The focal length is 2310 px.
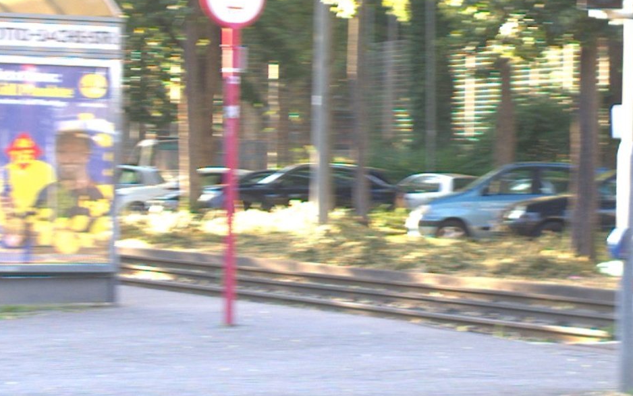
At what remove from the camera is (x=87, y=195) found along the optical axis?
20.2m

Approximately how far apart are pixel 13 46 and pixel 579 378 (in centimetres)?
676

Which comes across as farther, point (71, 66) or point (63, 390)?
point (71, 66)

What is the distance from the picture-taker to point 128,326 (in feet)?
60.7

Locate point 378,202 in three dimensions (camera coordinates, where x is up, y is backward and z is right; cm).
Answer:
(-7, -3513, 94)

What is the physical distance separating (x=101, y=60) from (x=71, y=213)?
1363mm

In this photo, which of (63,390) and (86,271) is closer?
(63,390)

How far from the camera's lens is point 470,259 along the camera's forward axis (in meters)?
30.1

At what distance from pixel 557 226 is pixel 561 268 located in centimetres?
569

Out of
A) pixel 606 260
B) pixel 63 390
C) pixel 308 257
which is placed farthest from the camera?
pixel 308 257

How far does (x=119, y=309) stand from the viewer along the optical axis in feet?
66.1

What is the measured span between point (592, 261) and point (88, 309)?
35.1 ft

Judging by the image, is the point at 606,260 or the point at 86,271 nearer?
the point at 86,271

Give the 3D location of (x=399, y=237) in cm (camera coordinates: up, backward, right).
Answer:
(-57, -3372, 122)

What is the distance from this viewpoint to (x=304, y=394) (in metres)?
13.9

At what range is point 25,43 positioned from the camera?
20021 millimetres

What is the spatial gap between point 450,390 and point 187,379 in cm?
183

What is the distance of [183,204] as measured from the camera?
1721 inches

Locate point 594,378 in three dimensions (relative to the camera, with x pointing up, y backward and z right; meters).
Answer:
(-1.19, -15.42, 1.85)

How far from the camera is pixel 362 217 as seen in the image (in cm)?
3488

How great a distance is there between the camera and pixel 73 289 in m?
20.3

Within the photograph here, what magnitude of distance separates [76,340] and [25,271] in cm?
268

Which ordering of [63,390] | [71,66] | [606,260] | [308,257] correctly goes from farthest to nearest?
[308,257] → [606,260] → [71,66] → [63,390]
